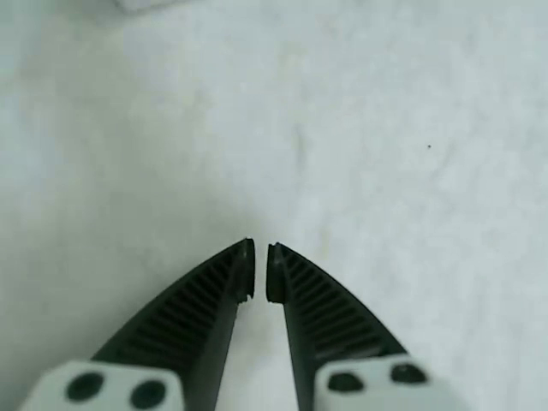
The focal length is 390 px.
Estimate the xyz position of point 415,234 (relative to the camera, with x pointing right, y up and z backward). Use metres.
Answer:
(0.049, -0.010, -0.142)

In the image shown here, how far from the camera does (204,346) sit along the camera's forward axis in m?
0.09

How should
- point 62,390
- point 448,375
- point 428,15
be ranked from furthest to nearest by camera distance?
1. point 428,15
2. point 448,375
3. point 62,390

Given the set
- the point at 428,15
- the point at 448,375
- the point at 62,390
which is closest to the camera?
the point at 62,390

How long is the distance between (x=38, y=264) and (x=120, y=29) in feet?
0.30

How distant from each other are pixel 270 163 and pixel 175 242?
45 millimetres

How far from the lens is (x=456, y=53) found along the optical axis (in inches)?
6.08

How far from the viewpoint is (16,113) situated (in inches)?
5.61

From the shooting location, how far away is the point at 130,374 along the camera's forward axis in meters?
0.07

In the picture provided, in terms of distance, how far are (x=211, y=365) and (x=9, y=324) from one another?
85mm

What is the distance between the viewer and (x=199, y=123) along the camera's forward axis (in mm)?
145

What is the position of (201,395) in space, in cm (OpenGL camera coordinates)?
(-1.8, -4.1, -8.4)

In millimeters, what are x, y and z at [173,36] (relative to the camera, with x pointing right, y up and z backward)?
(-42, 66, -151)

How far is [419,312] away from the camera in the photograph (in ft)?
0.45

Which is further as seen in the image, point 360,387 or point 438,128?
point 438,128

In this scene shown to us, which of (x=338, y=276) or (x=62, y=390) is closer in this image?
(x=62, y=390)

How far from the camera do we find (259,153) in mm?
144

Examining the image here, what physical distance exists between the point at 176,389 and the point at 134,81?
11.6 centimetres

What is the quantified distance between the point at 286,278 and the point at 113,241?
0.218 ft

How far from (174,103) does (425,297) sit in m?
0.12

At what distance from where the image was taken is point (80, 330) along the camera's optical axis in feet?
0.43

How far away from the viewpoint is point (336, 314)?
0.10 m

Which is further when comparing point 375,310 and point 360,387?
point 375,310
